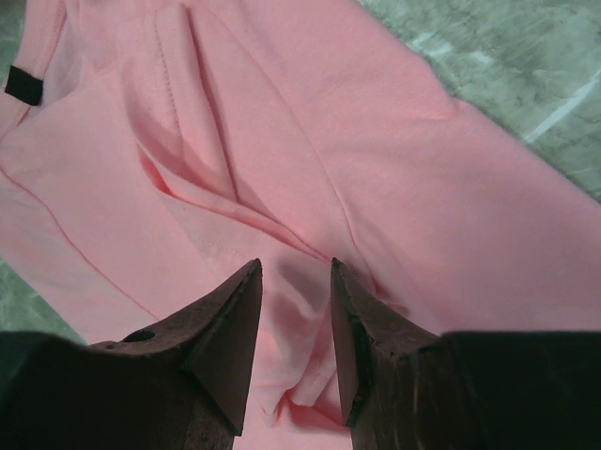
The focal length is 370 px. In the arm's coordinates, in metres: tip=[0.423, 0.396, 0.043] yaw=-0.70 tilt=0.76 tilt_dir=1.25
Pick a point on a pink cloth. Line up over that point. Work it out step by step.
Pink cloth: pixel (208, 136)
Where the gripper would land: (304, 261)
Error right in the image ≈ -0.047 m
Error up in the image ≈ 0.053 m
Image right, in the arm's axes = (cos(yaw), sin(yaw)) = (cos(-0.70), sin(-0.70)) = (0.765, -0.644)
Image up, in the arm's axes = (-sin(yaw), cos(yaw)) = (0.644, 0.765)
Move = error right × image right + error up × image up = -0.047 × (0.765, -0.644) + 0.053 × (0.644, 0.765) = (-0.002, 0.071) m
New position = tip + move = (0.423, 0.396) + (-0.002, 0.071) = (0.421, 0.467) m
Distance to move = √((-0.002)² + 0.071²) = 0.071 m
Lined up before moving (within 0.02 m)? 0.071 ≥ 0.02, so no
